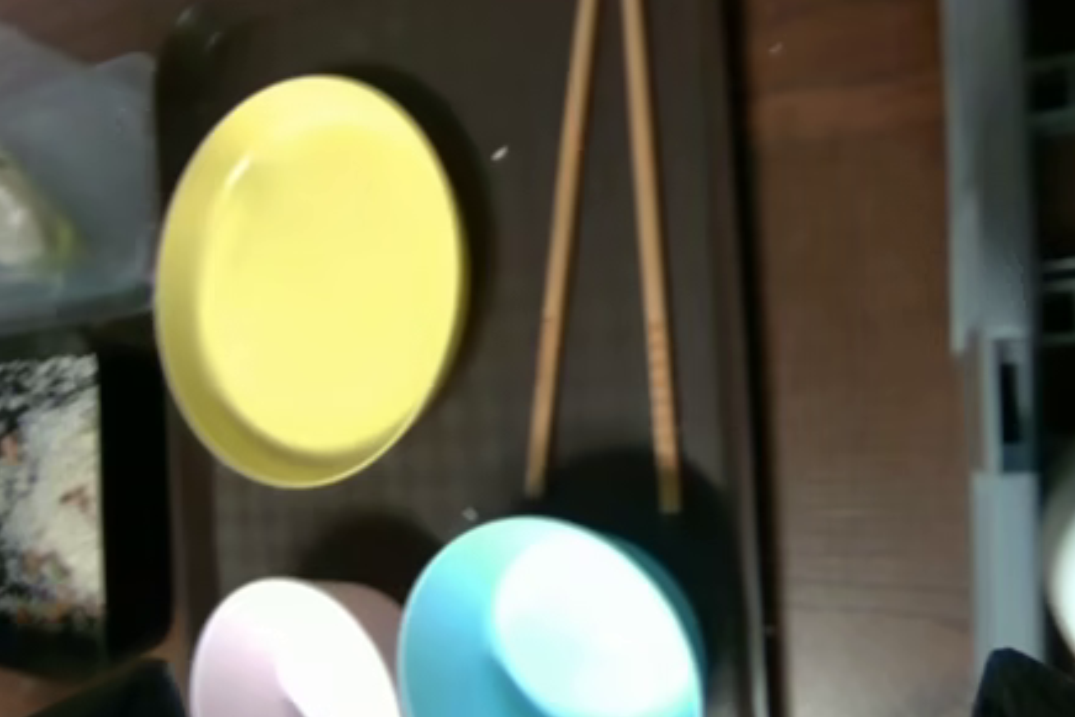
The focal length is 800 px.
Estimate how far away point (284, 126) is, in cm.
37.5
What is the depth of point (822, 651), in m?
0.284
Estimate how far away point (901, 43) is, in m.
0.268
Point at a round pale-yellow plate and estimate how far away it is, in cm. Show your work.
Pixel: (309, 299)
Edge pixels: (310, 77), (310, 486)
Apparent span = 486 - 77 = 409 px
Real span ≈ 18.4 cm
Distance = focal length × real span / apparent span = 800 × 18.4 / 409 = 36.0 cm
